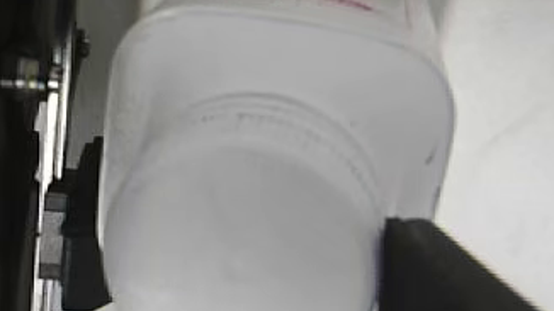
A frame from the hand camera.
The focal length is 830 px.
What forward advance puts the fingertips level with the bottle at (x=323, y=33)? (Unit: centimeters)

2.9

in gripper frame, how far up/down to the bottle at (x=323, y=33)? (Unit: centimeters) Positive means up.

2.9

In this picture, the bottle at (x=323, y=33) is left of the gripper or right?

right

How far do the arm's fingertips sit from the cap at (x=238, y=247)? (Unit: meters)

0.010

